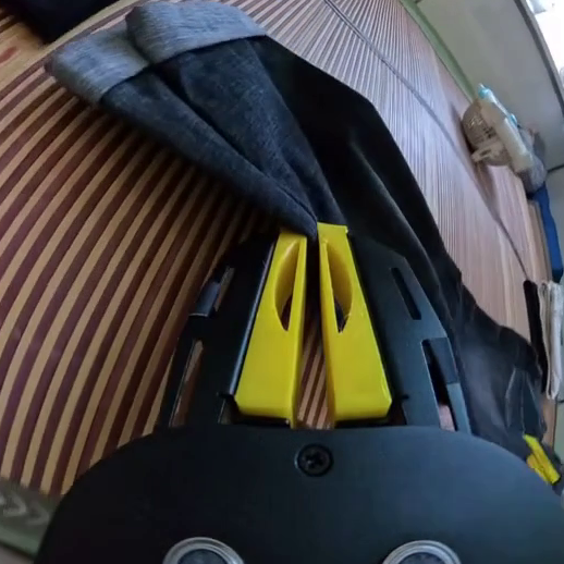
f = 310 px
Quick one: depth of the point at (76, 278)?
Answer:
20.2 cm
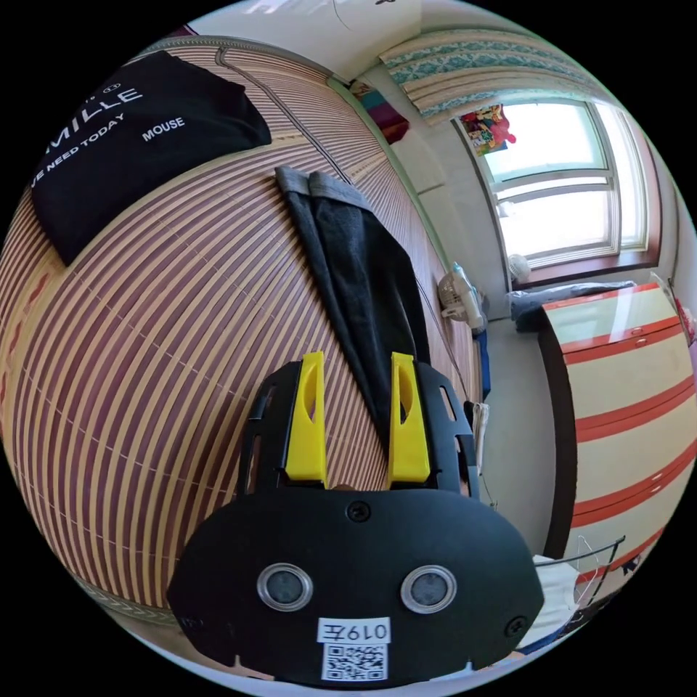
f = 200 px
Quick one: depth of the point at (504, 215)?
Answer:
157.3 cm
